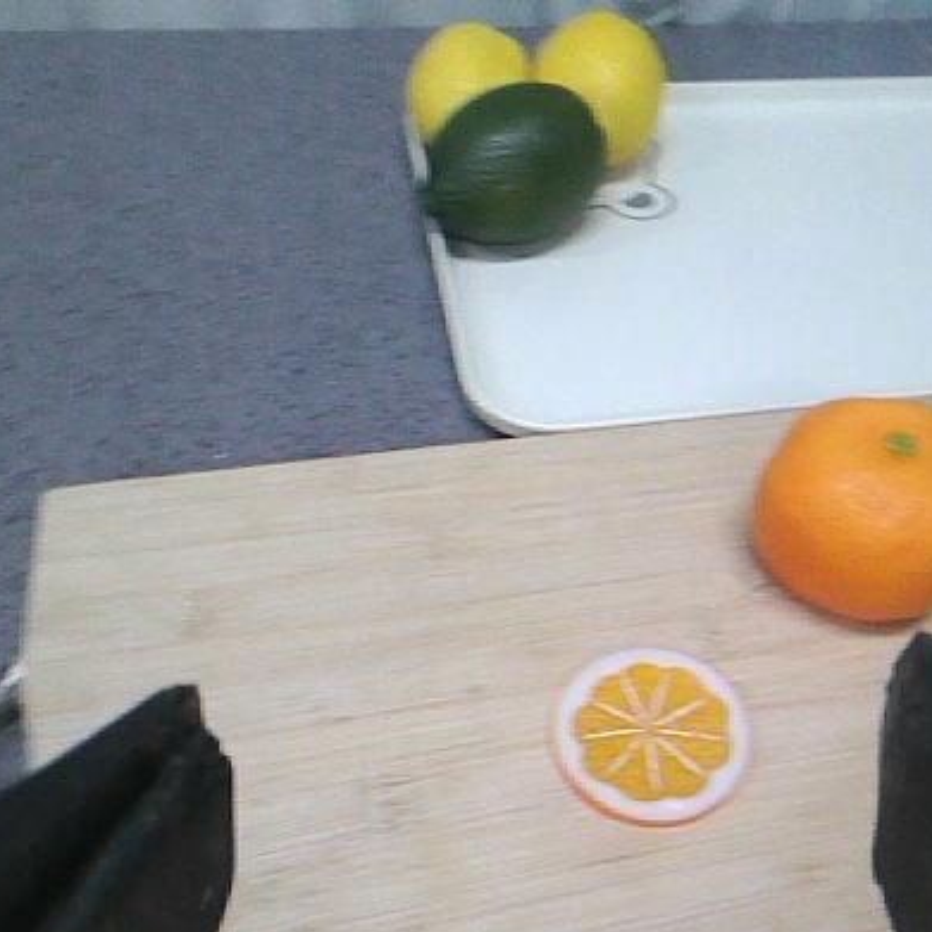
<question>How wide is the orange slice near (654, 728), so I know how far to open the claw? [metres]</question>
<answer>About 0.056 metres, judging by the image.</answer>
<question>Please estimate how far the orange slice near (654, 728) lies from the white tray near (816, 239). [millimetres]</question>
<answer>Somewhere around 302 millimetres.</answer>
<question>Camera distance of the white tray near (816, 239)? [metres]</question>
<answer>I'd estimate 0.551 metres.</answer>
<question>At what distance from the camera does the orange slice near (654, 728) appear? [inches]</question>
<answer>Depth: 13.2 inches.</answer>
